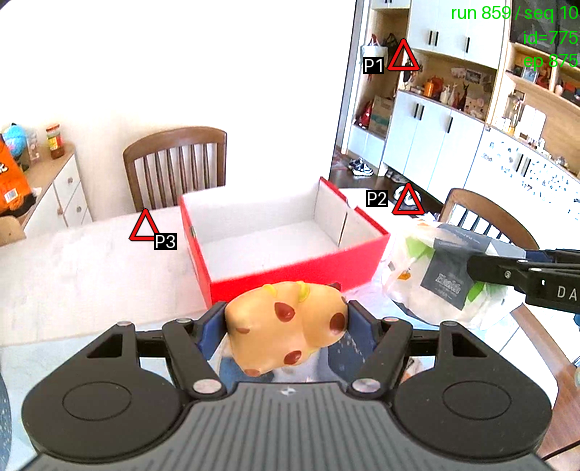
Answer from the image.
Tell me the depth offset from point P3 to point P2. 70.6 inches
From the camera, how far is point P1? 77.2 inches
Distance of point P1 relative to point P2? 56.4 inches
